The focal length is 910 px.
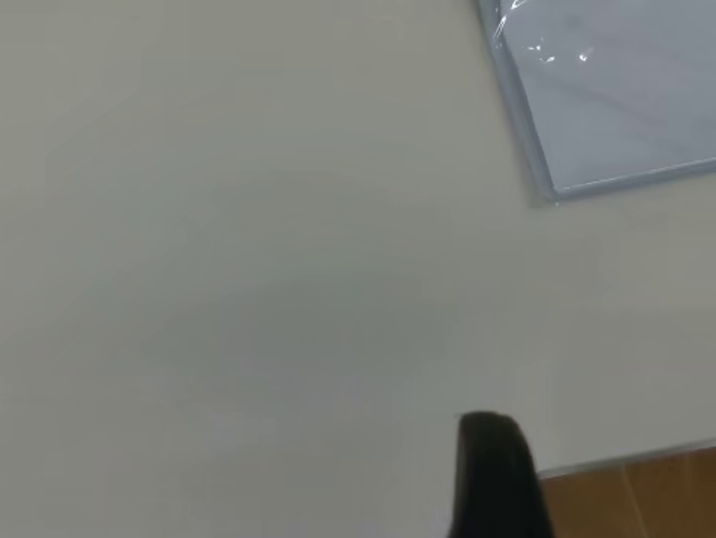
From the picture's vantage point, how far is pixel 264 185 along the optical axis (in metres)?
0.534

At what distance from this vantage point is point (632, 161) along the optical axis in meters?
0.540

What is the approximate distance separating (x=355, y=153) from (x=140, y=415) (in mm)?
195

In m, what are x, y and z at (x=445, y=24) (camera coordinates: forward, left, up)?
(0.584, -0.055, 0.155)

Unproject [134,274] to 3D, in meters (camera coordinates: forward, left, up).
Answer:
(0.510, 0.125, -0.003)

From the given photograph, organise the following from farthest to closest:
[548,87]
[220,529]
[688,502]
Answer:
[688,502]
[548,87]
[220,529]

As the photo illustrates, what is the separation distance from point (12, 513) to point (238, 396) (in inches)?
4.85

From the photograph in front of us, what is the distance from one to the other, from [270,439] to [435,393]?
0.088m

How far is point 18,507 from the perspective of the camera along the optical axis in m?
0.455

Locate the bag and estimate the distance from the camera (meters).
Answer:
(646,45), 0.573 meters

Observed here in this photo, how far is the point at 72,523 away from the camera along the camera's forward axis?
0.451 meters

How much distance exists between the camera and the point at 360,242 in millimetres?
518

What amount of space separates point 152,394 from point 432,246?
0.568ft

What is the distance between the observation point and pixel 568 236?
519mm

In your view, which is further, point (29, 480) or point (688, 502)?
point (688, 502)

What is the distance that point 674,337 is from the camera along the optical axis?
492 millimetres

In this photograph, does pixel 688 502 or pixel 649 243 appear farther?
pixel 688 502

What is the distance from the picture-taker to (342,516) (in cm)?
45.1
